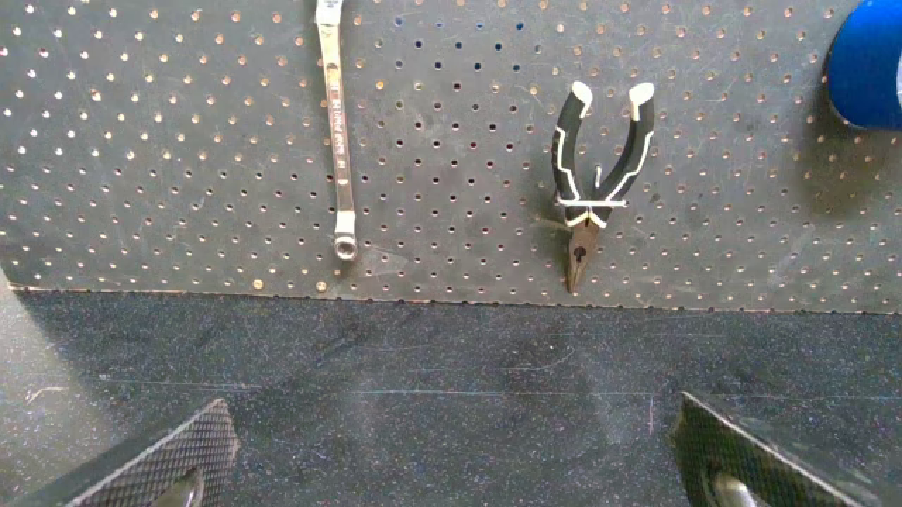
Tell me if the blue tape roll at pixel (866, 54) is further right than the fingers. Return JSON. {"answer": true}
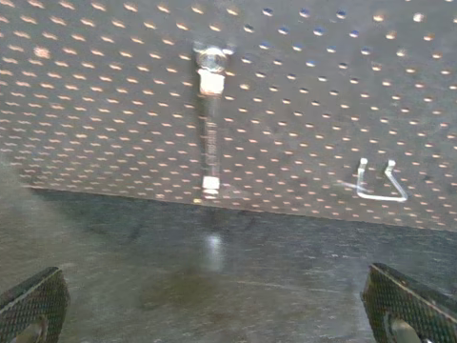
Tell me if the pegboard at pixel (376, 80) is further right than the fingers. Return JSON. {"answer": true}
